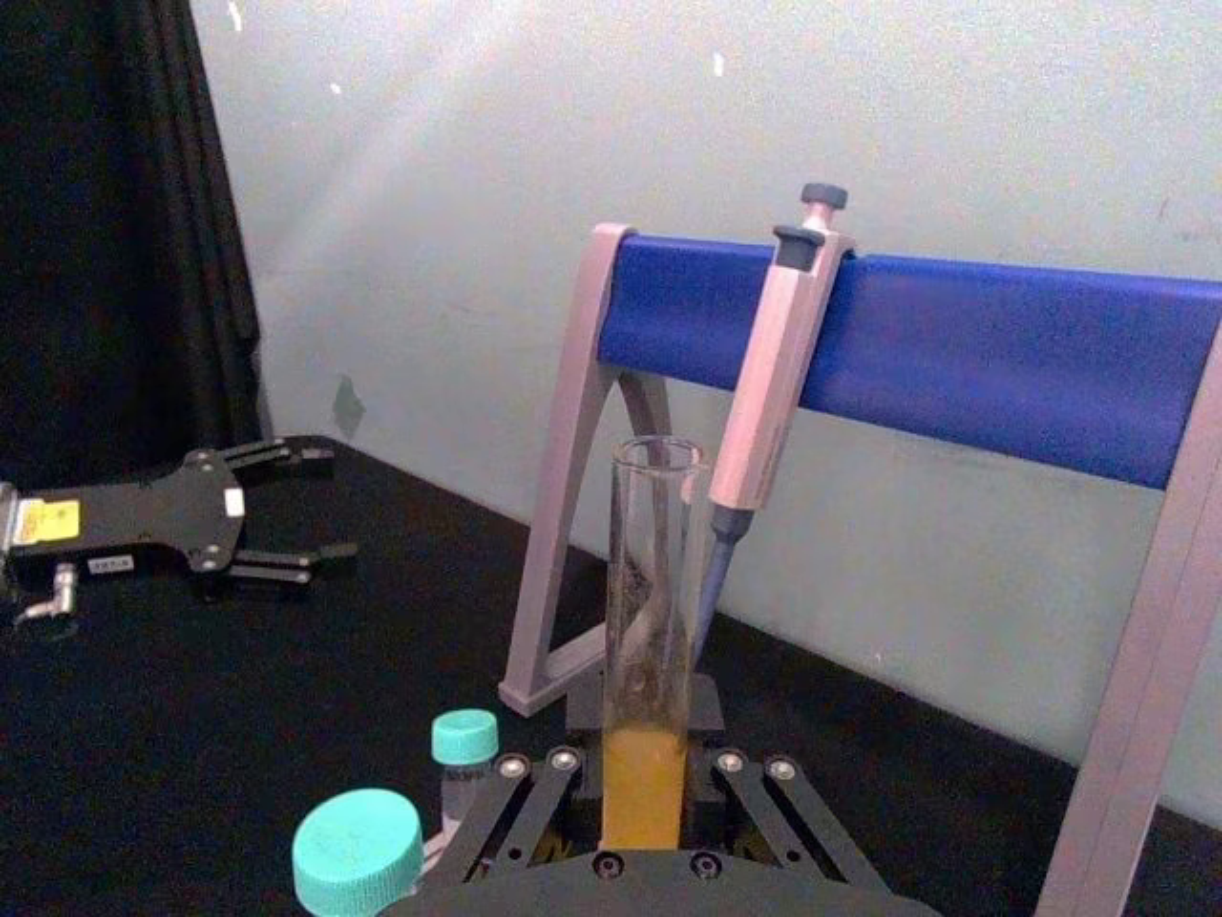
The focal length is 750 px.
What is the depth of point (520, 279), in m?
0.612
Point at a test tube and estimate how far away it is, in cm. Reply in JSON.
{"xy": [659, 486], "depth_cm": 11.4}
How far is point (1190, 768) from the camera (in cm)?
36.8
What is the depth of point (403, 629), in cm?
51.7
